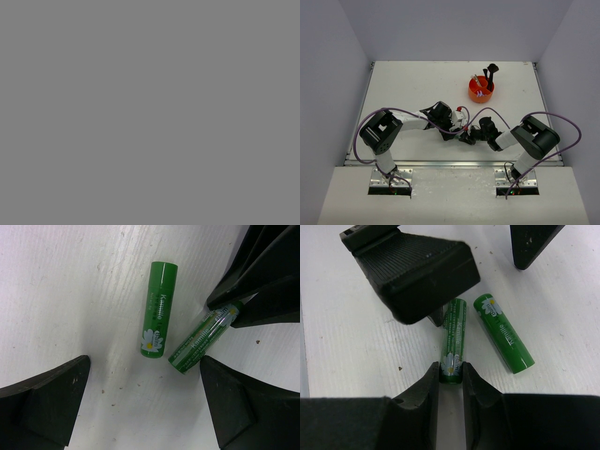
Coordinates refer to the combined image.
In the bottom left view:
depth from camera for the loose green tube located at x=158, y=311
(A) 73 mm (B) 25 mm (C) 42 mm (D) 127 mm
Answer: (D)
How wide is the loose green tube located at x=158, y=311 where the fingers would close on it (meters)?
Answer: 0.017 m
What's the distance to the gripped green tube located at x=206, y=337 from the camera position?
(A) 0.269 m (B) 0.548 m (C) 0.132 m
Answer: (C)
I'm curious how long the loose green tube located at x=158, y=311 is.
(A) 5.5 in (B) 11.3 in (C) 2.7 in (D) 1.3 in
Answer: (C)
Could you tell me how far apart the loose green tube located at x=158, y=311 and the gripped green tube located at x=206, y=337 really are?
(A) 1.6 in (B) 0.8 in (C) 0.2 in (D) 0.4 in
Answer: (A)
